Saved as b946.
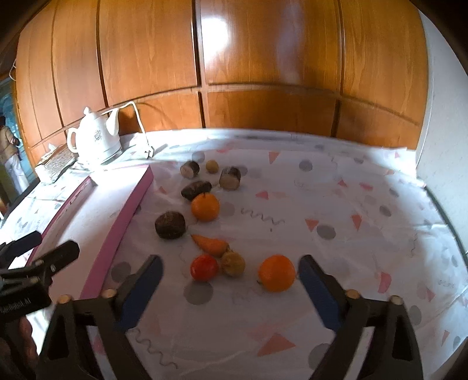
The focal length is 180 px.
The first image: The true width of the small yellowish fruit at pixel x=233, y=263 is 1 in.
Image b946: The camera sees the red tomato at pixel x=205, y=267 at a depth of 7 in.
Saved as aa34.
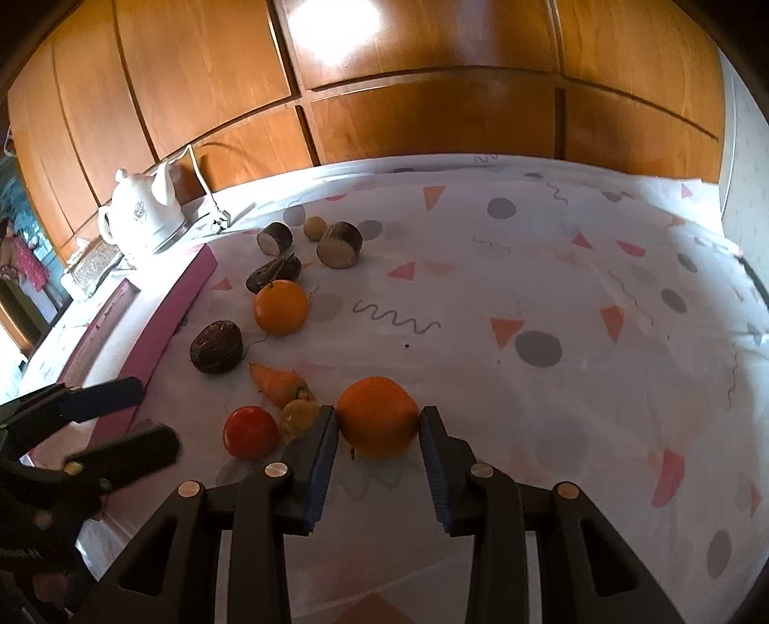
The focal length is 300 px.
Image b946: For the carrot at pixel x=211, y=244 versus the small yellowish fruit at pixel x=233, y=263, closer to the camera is the small yellowish fruit.
